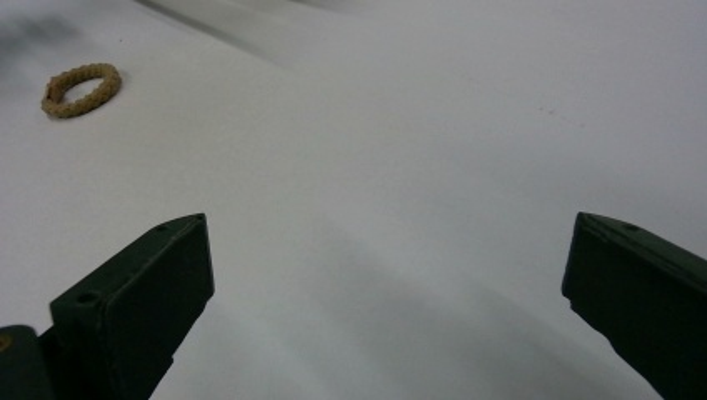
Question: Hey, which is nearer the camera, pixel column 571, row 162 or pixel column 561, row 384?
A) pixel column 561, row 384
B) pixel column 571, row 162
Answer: A) pixel column 561, row 384

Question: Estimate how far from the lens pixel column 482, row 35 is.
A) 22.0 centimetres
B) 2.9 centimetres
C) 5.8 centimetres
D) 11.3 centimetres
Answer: A) 22.0 centimetres

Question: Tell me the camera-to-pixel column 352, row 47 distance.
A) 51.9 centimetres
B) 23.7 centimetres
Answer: B) 23.7 centimetres

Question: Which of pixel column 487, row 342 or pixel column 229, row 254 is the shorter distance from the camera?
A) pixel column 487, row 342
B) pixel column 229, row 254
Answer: A) pixel column 487, row 342

